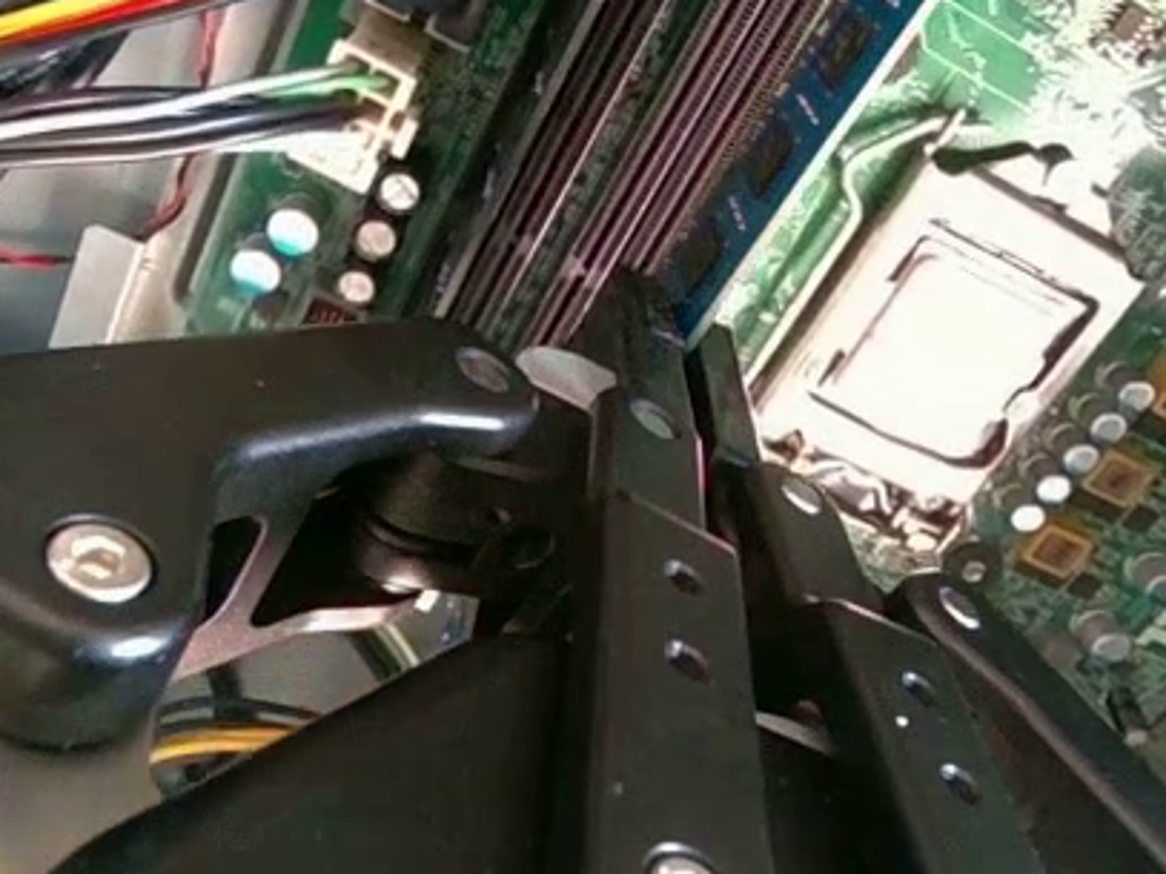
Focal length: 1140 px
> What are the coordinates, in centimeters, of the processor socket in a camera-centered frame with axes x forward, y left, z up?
(18.9, -6.8, 2.2)
